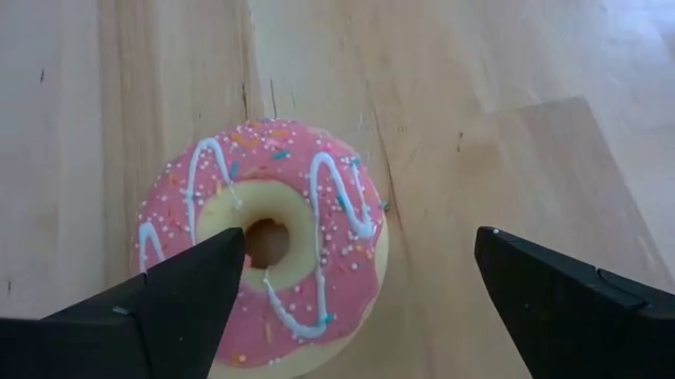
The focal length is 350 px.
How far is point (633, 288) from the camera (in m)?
0.066
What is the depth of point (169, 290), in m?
0.067
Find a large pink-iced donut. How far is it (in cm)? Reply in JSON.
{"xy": [270, 170], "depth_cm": 10.8}
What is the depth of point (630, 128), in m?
0.137
